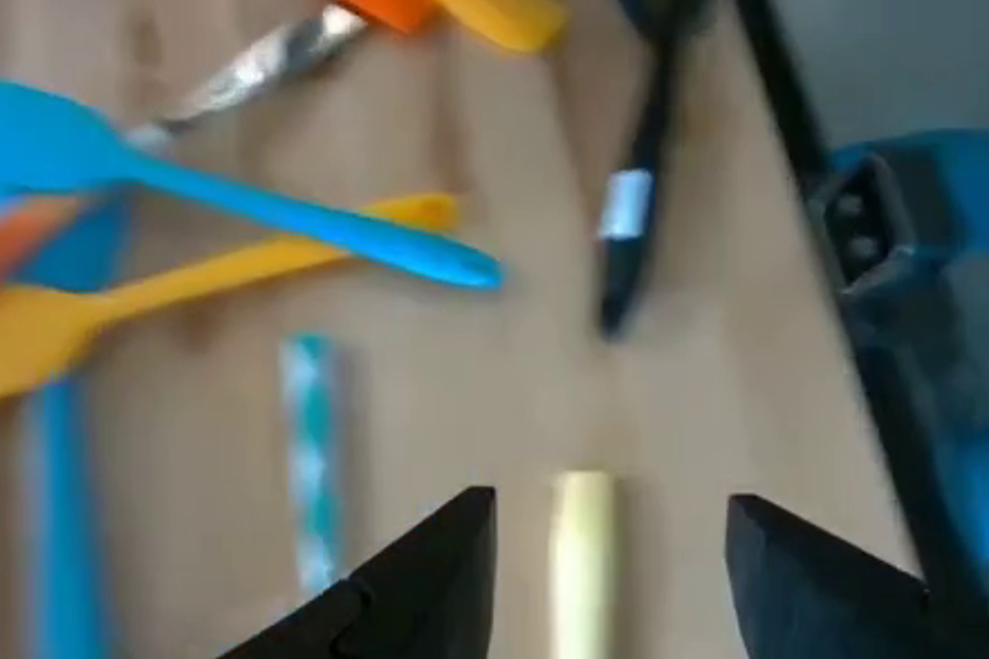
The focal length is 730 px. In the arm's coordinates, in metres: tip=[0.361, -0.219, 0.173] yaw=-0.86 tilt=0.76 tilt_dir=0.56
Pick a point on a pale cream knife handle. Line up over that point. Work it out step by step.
Pale cream knife handle: at (586, 539)
Going straight down, the gripper lands at: (510, 637)
Offset right in the picture ≈ 0.025 m
Offset up in the picture ≈ 0.032 m
Picture right, in the arm's axes = (cos(yaw), sin(yaw)) = (cos(-0.86), sin(-0.86)) = (0.652, -0.758)
Picture up, in the arm's axes = (-sin(yaw), cos(yaw)) = (0.758, 0.652)
Move = offset right × picture right + offset up × picture up = 0.025 × (0.652, -0.758) + 0.032 × (0.758, 0.652) = (0.041, 0.002) m
Goal = tip + move = (0.361, -0.219) + (0.041, 0.002) = (0.402, -0.217) m
Distance to move = √(0.041² + 0.002²) = 0.041 m
Lined up before moving (within 0.02 m)? 0.041 ≥ 0.02, so no
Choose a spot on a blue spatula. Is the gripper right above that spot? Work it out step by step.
Blue spatula: at (7, 131)
Going straight down, the gripper lands at: (510, 637)
Offset right in the picture ≈ -0.188 m
Offset up in the picture ≈ 0.165 m
Picture right, in the arm's axes = (cos(yaw), sin(yaw)) = (cos(-0.86), sin(-0.86)) = (0.652, -0.758)
Picture up, in the arm's axes = (-sin(yaw), cos(yaw)) = (0.758, 0.652)
Move = offset right × picture right + offset up × picture up = -0.188 × (0.652, -0.758) + 0.165 × (0.758, 0.652) = (0.002, 0.250) m
Goal = tip + move = (0.361, -0.219) + (0.002, 0.250) = (0.363, 0.031) m
Distance to move = √(0.002² + 0.250²) = 0.250 m
Lined up (within 0.02 m)? 0.250 ≥ 0.02, so no
